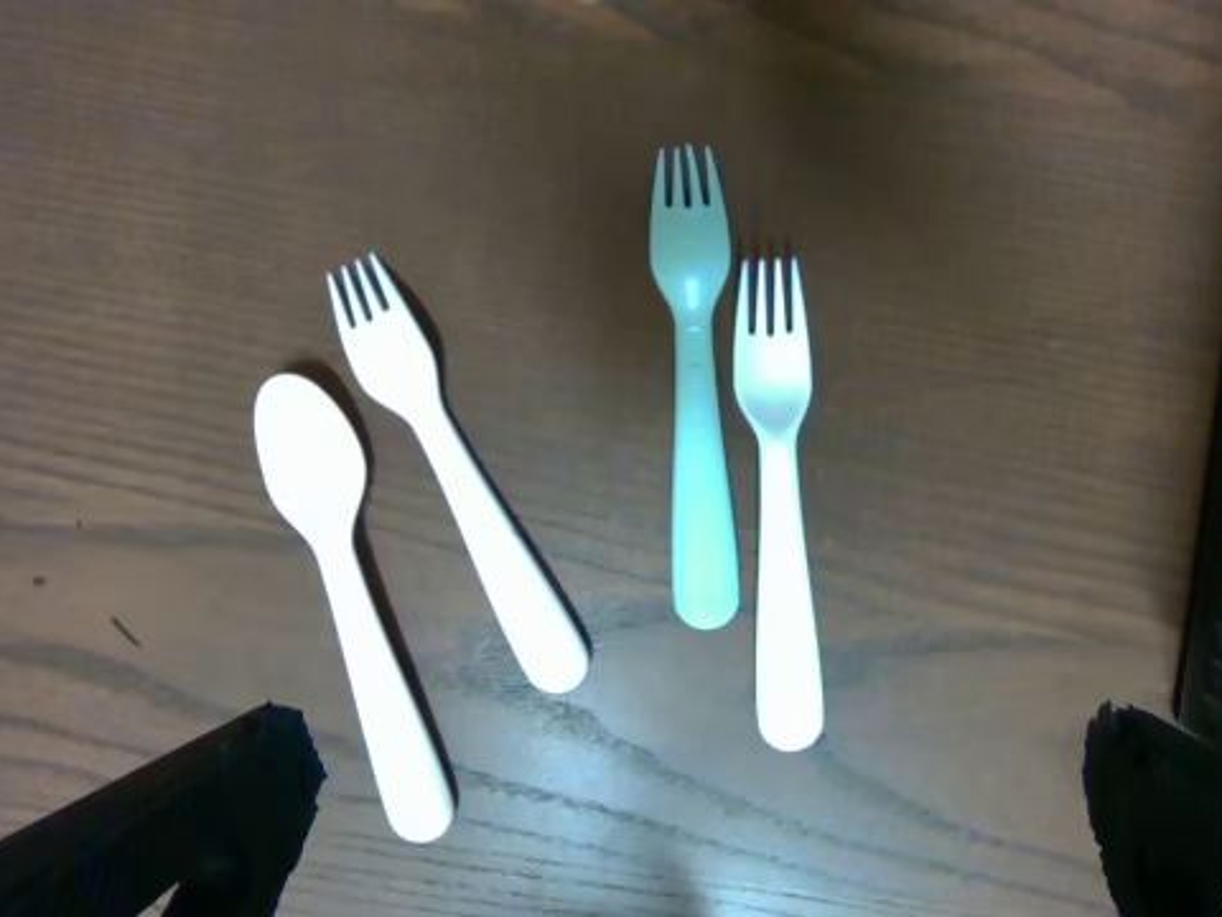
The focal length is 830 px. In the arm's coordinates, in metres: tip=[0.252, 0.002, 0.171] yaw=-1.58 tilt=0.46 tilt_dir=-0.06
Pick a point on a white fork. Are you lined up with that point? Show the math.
White fork: pixel (772, 322)
Spot straight below the gripper: (675, 563)
Gap right in the image ≈ 0.031 m
Gap up in the image ≈ 0.080 m
Image right, in the arm's axes = (cos(yaw), sin(yaw)) = (cos(-1.58), sin(-1.58)) = (-0.009, -1.000)
Image up, in the arm's axes = (-sin(yaw), cos(yaw)) = (1.000, -0.009)
Move = gap right × image right + gap up × image up = 0.031 × (-0.009, -1.000) + 0.080 × (1.000, -0.009) = (0.080, -0.032) m
Goal = tip + move = (0.252, 0.002) + (0.080, -0.032) = (0.332, -0.030) m
Distance to move = √(0.080² + (-0.032)²) = 0.086 m
Lined up (within 0.02 m)? 0.086 ≥ 0.02, so no
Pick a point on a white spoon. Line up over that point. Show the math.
White spoon: pixel (309, 447)
Spot straight below the gripper: (675, 563)
Gap right in the image ≈ -0.120 m
Gap up in the image ≈ 0.038 m
Image right, in the arm's axes = (cos(yaw), sin(yaw)) = (cos(-1.58), sin(-1.58)) = (-0.009, -1.000)
Image up, in the arm's axes = (-sin(yaw), cos(yaw)) = (1.000, -0.009)
Move = gap right × image right + gap up × image up = -0.120 × (-0.009, -1.000) + 0.038 × (1.000, -0.009) = (0.039, 0.120) m
Goal = tip + move = (0.252, 0.002) + (0.039, 0.120) = (0.291, 0.122) m
Distance to move = √(0.039² + 0.120²) = 0.126 m
Lined up before moving (within 0.02 m)? 0.126 ≥ 0.02, so no
